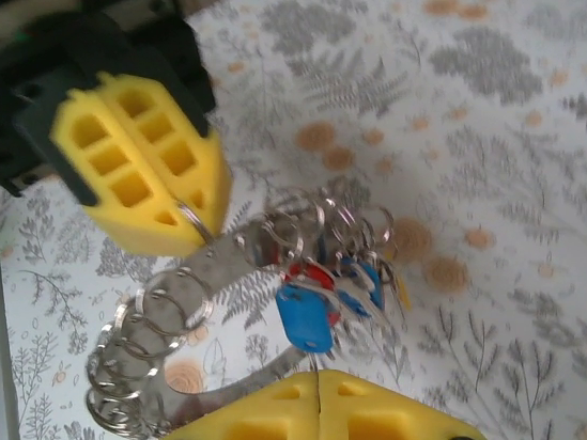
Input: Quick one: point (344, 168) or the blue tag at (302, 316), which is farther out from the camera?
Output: Point (344, 168) is farther.
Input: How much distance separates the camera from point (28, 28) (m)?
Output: It's 0.150 metres away.
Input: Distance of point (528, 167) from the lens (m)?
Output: Around 0.322 metres.
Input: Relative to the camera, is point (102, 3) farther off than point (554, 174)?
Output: Nope
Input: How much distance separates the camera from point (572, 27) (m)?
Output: Somewhere near 0.405 metres.
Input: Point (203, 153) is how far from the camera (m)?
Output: It's roughly 0.146 metres from the lens.
